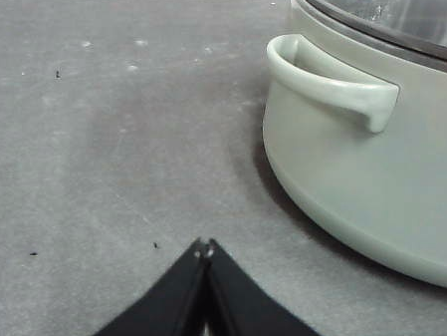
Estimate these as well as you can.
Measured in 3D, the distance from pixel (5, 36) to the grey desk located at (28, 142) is 23.2 centimetres.
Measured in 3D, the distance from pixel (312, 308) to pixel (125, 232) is 12.0 centimetres.
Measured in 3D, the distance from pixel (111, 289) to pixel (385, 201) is 15.2 centimetres.
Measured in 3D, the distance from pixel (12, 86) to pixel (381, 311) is 36.6 centimetres.
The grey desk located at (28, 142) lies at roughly 35.0 centimetres from the camera.
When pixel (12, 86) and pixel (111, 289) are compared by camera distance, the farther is pixel (12, 86).
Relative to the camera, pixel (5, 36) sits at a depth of 51.4 centimetres.
